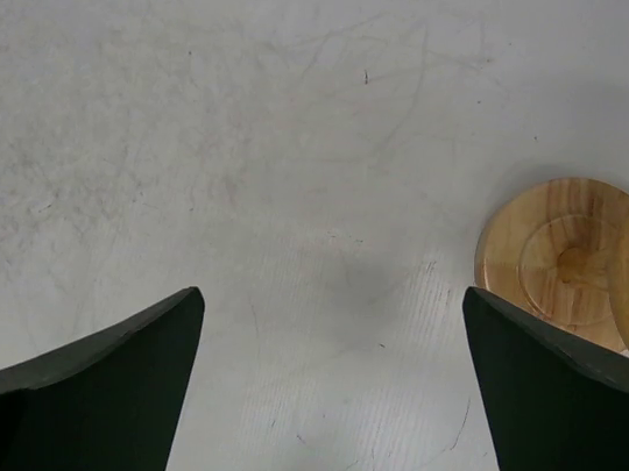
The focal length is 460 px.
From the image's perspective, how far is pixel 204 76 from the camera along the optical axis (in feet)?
1.423

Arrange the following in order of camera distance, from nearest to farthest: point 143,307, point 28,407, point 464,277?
point 28,407 < point 464,277 < point 143,307

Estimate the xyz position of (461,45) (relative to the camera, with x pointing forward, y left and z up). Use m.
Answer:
(0.409, -0.134, 0.172)

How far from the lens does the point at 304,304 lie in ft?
1.351

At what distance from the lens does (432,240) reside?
15.84 inches

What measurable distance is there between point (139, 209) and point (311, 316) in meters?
0.190

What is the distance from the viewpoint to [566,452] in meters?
0.082

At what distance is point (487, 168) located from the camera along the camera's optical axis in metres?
0.401

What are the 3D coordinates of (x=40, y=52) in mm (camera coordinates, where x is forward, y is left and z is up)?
(453, 265, 177)

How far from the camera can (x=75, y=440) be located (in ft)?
0.264

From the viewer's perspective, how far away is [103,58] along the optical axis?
0.446 meters

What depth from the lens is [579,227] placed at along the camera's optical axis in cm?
36.7

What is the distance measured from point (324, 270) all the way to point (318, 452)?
16.5 cm

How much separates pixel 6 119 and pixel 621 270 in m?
0.521

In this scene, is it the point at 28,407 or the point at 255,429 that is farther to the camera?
the point at 255,429

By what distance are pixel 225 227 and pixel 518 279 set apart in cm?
26.2

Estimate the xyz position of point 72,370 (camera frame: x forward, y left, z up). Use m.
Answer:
(0.084, 0.044, -0.025)

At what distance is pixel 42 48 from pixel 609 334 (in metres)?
0.579

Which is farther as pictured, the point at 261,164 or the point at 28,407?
the point at 261,164

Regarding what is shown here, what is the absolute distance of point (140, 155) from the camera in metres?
0.436

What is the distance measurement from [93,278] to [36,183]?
109mm

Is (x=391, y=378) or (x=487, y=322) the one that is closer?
(x=487, y=322)

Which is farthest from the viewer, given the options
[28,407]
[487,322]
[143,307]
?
[143,307]
